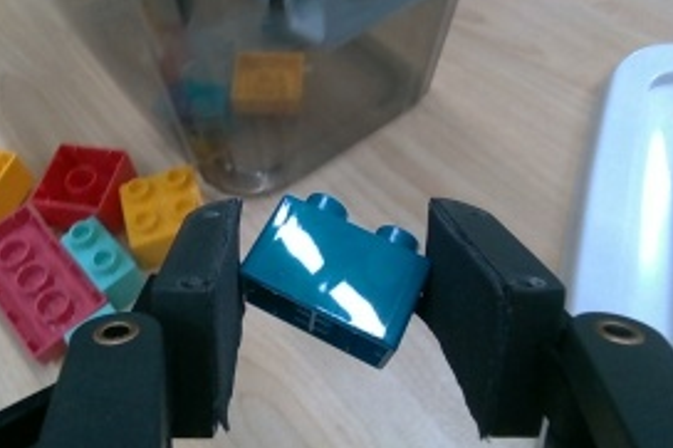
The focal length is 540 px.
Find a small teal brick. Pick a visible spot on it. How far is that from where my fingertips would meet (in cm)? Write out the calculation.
Where the fingertips would meet: pixel (332, 241), depth ~ 11.2 cm
Small teal brick: pixel (100, 253), depth ~ 19.8 cm
Ahead = object depth - fingertip depth = 19.8 - 11.2 = 8.6 cm
Right of the fingertips ~ -7.9 cm
Down from the fingertips ~ 1.0 cm
Straight-line distance = sqrt(ahead**2 + right**2 + down**2) = sqrt(8.6**2 + (-7.9)**2 + 1.0**2) = 11.7 cm
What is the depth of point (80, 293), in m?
0.20
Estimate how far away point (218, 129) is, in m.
0.19
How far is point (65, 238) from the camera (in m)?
0.21
